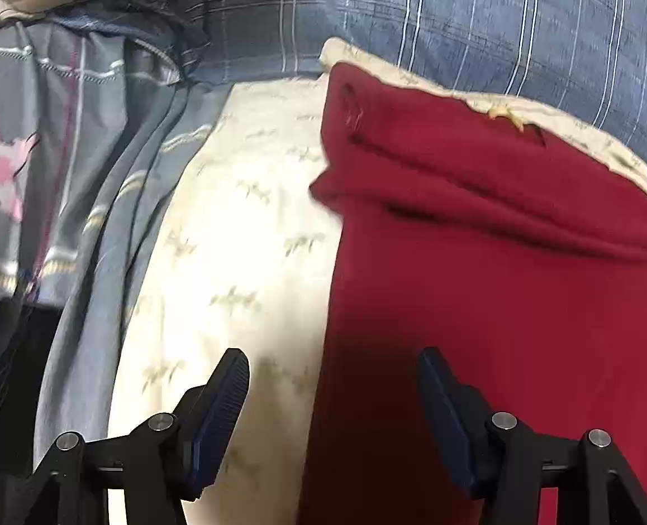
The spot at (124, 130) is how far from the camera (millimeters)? The depth is 249mm.
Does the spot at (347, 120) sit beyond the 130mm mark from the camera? Yes.
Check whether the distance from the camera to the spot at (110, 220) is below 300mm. Yes.
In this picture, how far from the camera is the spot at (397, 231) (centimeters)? Around 18.1cm.
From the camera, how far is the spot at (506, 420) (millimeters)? The camera is 75mm from the spot at (506, 420).
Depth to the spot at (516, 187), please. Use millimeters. Looks like 202mm.
